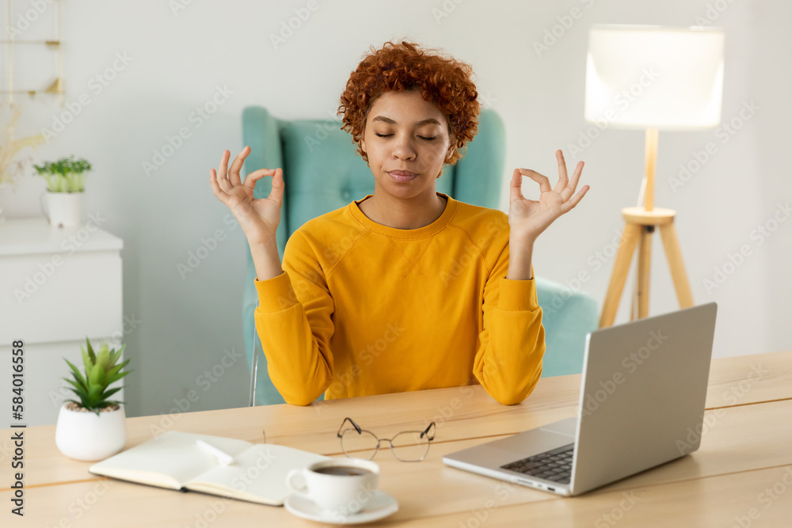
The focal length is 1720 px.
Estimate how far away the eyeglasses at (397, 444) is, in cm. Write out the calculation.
Opposite edges: (337, 435), (433, 440)
Physical size: about 14.0 cm
Apparent size = sqrt((433 - 337)^2 + (440 - 435)^2) = 96 px
Depth = focal length * physical size / apparent size = 1720 * 14.0 / 96 = 250.8 cm
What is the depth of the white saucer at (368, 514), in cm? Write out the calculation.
Opposite edges: (286, 508), (398, 503)
Physical size: about 14.5 cm
Apparent size = sqrt((398 - 286)^2 + (508 - 503)^2) = 112 px
Depth = focal length * physical size / apparent size = 1720 * 14.5 / 112 = 222.7 cm
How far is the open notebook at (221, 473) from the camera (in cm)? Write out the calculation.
Opposite edges: (90, 471), (325, 458)
Physical size: about 32.1 cm
Apparent size = sqrt((325 - 90)^2 + (471 - 458)^2) = 235 px
Depth = focal length * physical size / apparent size = 1720 * 32.1 / 235 = 234.9 cm
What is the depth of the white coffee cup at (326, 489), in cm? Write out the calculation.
Opposite edges: (286, 483), (377, 483)
Physical size: about 11.7 cm
Apparent size = 377 - 286 = 91 px
Depth = focal length * physical size / apparent size = 1720 * 11.7 / 91 = 221.1 cm
